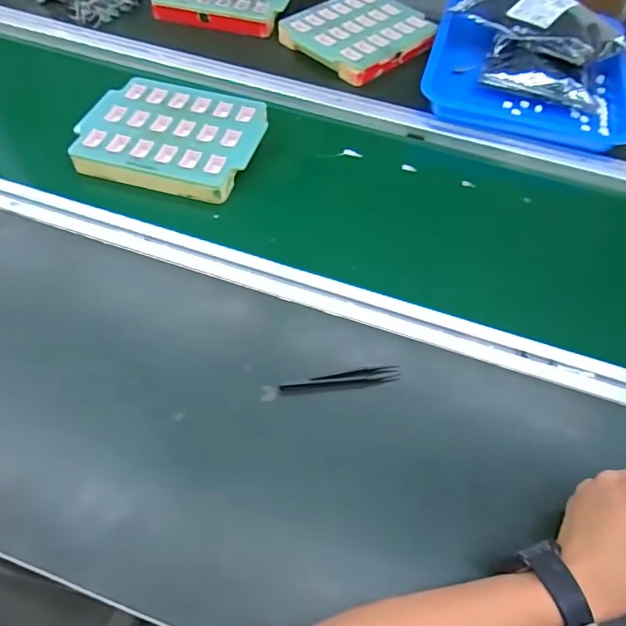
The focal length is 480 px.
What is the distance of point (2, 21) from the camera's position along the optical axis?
2.626 ft

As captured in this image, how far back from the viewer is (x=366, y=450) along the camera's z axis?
1.392ft

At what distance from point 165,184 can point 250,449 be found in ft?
1.142

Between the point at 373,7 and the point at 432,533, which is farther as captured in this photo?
the point at 373,7

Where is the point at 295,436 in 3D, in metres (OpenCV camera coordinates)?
(-0.015, 0.110, 0.424)

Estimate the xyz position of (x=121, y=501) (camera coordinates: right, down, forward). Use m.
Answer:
(-0.154, 0.152, 0.388)

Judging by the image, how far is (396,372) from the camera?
1.482ft

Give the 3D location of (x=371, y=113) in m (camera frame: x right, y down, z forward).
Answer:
(0.088, -0.298, 0.723)

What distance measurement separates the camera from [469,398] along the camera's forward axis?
1.454 feet

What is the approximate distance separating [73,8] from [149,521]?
2.755 ft

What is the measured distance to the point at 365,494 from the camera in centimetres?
40.9

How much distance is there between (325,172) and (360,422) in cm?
38.0

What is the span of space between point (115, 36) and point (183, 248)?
46.1 cm

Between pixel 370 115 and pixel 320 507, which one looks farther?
pixel 370 115

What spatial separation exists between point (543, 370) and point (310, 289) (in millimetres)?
249

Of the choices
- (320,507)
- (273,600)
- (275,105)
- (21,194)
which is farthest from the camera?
(275,105)

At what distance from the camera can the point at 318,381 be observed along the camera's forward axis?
0.447 meters

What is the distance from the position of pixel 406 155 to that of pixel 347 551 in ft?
1.620

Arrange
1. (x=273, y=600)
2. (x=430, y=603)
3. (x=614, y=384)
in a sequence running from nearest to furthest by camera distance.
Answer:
(x=430, y=603), (x=273, y=600), (x=614, y=384)

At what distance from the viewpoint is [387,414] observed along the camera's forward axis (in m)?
0.437

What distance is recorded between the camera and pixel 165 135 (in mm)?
630

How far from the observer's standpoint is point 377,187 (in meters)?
0.668

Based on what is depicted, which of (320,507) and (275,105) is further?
(275,105)
